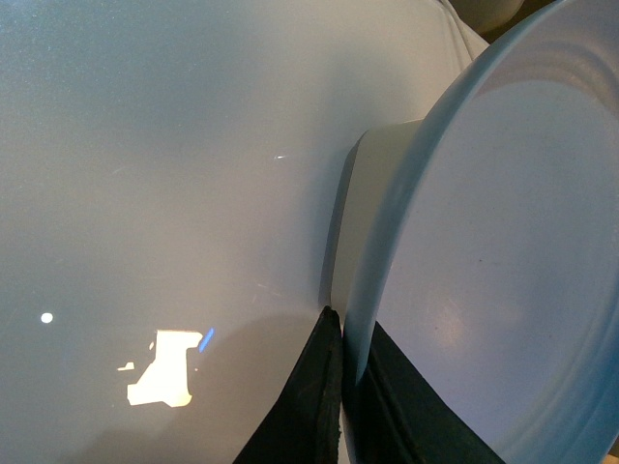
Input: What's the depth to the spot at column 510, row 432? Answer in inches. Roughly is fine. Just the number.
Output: 7
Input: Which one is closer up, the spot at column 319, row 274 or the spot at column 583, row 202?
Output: spot at column 583, row 202
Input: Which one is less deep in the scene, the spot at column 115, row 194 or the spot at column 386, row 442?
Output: spot at column 386, row 442
